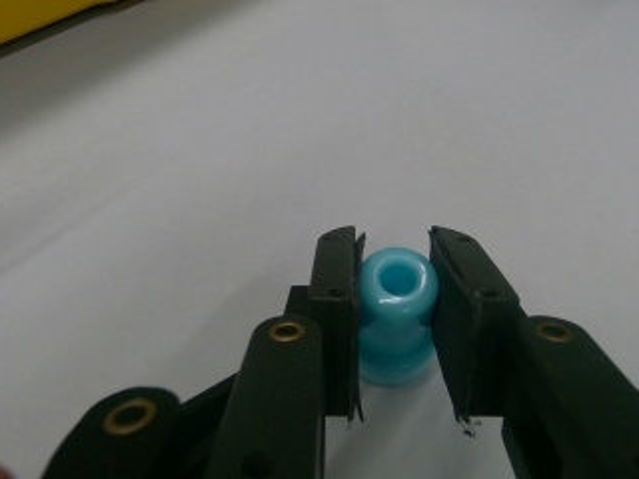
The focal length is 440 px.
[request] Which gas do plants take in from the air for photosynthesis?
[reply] Carbon dioxide
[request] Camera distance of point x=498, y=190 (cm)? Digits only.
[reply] 15.1
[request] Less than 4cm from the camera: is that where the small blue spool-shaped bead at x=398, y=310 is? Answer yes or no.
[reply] no
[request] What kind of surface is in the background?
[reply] It is a plain, smooth, whitish-grey surface.
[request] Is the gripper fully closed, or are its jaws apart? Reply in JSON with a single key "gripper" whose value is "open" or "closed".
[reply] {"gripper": "open"}
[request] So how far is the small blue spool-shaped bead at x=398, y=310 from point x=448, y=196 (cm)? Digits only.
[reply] 8.3
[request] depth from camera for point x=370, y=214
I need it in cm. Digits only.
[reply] 14.8
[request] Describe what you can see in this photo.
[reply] Two dark gripper fingers with brass-coloured rings at their joints reach in from the bottom, with a shiny light blue object between their tips. The background is a plain, pale surface with soft shadows. Part of something yellow shows in the top left corner, and a bit of something reddish is at the bottom left edge.
